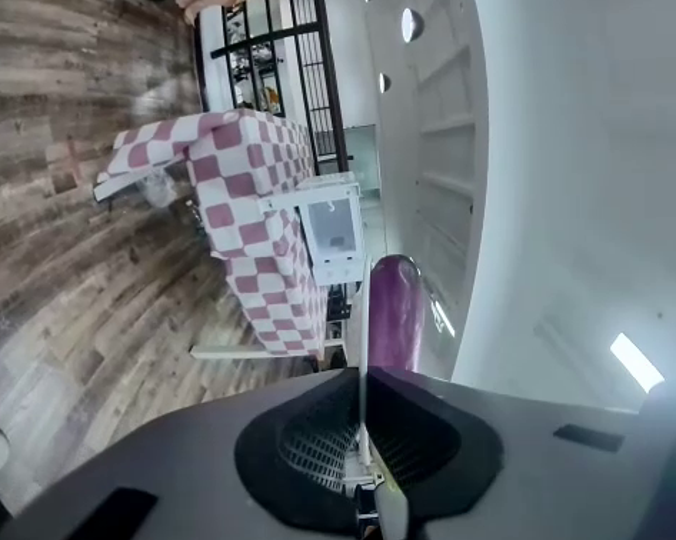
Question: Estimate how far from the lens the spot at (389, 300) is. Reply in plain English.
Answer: Approximately 14.9 cm.

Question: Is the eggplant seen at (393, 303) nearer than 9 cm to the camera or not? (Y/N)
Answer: N.

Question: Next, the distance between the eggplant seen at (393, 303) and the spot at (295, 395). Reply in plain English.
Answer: My estimate is 9.3 cm.

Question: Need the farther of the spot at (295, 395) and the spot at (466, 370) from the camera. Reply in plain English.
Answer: The spot at (466, 370) is further.

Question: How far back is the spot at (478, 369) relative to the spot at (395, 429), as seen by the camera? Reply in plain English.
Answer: It's 292.6 cm deeper.

